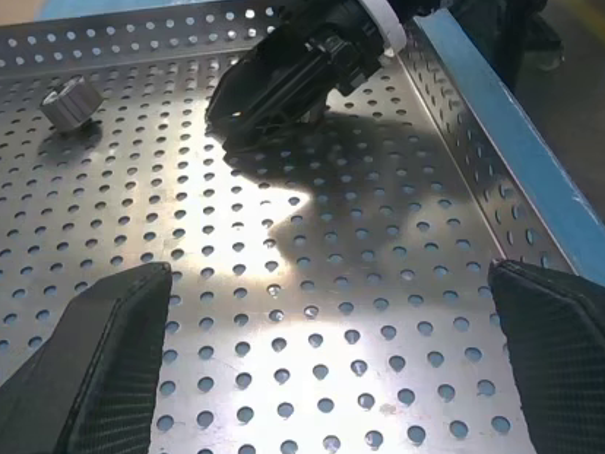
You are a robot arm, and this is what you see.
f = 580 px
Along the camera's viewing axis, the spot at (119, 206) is 30 centimetres out.
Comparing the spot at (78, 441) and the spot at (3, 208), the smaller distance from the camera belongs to the spot at (78, 441).
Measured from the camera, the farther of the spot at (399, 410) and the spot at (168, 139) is the spot at (168, 139).
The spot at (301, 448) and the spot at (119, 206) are 17 centimetres apart.
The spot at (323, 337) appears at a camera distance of 22 centimetres.
